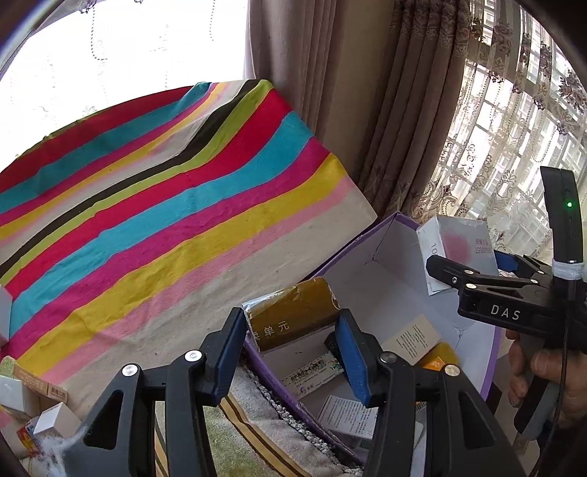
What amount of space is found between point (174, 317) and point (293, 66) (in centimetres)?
46.9

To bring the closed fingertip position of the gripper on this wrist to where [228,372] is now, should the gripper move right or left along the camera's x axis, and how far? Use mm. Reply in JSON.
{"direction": "left", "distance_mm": 24}

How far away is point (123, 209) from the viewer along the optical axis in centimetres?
27.6

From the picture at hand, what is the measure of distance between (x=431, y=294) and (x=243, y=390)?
0.172 metres

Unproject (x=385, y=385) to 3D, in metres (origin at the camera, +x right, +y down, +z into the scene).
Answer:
(0.034, 0.047, 0.066)

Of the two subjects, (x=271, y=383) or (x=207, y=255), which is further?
(x=207, y=255)

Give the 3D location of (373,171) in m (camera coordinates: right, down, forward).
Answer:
(0.363, -0.358, 0.888)

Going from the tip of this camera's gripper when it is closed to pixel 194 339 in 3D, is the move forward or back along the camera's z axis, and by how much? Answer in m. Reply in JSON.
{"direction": "forward", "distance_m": 0.042}

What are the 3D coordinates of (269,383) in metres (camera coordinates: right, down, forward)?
(-0.018, 0.115, 0.176)

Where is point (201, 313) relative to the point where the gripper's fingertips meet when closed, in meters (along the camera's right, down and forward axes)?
(-0.080, 0.019, 0.060)

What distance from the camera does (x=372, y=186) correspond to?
93.3 cm

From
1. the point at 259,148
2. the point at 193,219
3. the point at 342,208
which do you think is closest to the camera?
the point at 193,219

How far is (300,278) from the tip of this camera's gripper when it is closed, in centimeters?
10.2

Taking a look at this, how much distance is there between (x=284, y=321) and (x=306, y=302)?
0.048ft

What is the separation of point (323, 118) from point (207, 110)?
36.1cm

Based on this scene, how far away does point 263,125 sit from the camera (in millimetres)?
365

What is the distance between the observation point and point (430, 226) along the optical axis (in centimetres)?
17.2

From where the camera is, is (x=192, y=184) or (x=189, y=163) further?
(x=189, y=163)

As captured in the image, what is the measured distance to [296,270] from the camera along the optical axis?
238 mm

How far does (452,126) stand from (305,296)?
3.423ft

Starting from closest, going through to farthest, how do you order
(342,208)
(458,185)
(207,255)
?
(207,255) → (342,208) → (458,185)

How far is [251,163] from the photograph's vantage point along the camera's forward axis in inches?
14.73

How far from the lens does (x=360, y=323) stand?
0.314 metres

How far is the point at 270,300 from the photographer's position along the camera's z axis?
10.8 cm

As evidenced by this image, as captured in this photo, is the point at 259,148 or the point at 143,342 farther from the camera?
the point at 259,148

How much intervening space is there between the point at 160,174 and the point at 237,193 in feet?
0.567

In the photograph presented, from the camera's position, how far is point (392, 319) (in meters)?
0.323
